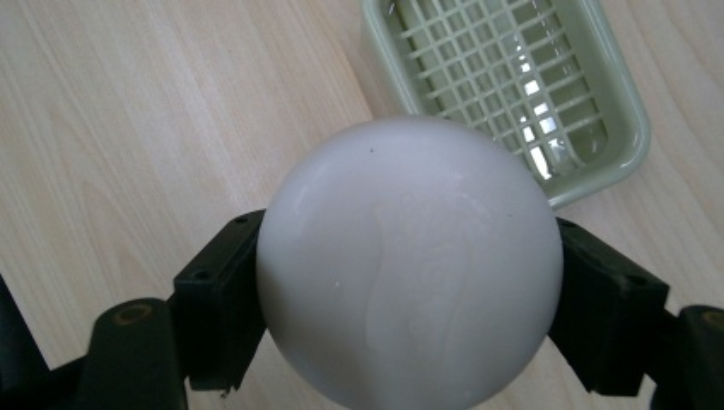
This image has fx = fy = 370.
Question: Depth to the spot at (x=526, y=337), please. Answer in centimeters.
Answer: about 7.3 centimeters

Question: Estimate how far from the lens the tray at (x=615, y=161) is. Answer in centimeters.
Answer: about 14.8 centimeters

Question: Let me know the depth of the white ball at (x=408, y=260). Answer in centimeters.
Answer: about 6.8 centimeters

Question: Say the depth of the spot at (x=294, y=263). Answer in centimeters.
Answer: about 7.2 centimeters

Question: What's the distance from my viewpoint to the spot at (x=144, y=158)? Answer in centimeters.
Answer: about 19.4 centimeters

